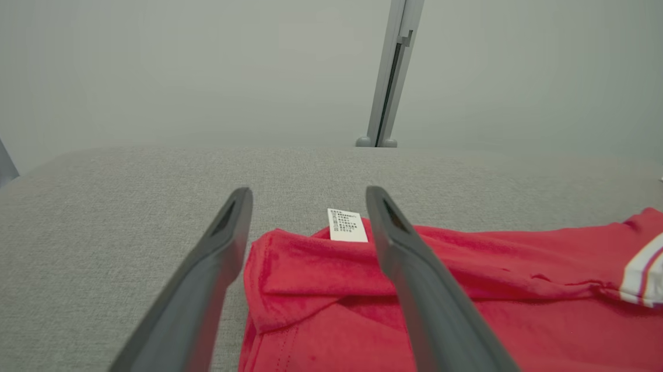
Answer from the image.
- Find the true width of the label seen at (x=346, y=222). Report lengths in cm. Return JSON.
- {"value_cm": 2.4}
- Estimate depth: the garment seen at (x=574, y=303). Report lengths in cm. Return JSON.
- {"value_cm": 20.1}
